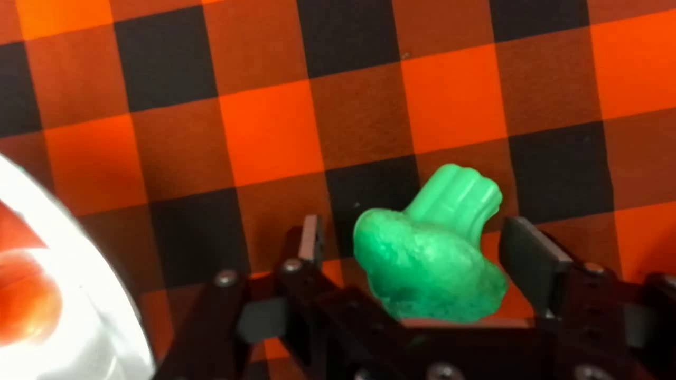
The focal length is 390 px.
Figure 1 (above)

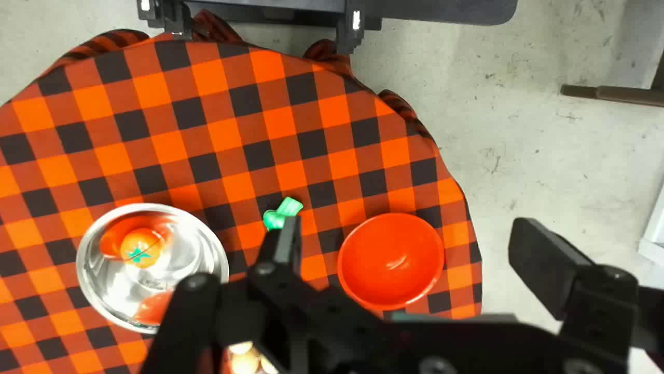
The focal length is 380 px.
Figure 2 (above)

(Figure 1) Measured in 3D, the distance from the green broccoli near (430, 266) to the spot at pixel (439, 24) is 11 cm.
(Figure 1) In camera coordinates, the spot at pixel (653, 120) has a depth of 17 cm.
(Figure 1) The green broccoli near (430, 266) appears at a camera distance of 13 cm.
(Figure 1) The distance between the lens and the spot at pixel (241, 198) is 18 cm.
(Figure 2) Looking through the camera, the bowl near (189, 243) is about 59 cm away.
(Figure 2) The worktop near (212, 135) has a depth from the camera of 55 cm.
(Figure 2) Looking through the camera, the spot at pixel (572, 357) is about 7 cm away.
